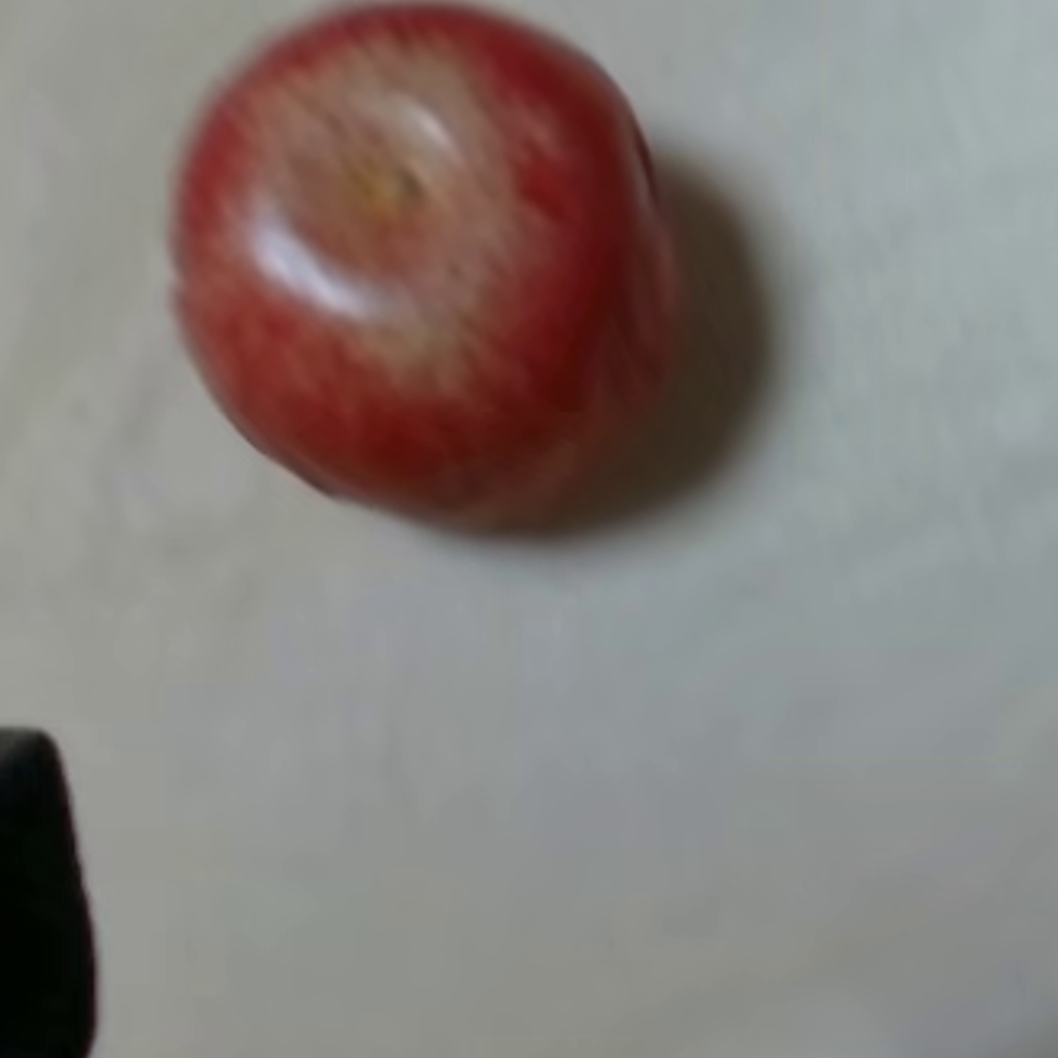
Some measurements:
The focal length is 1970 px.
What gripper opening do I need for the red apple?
Around 0.069 m.
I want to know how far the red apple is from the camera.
Around 0.263 m.
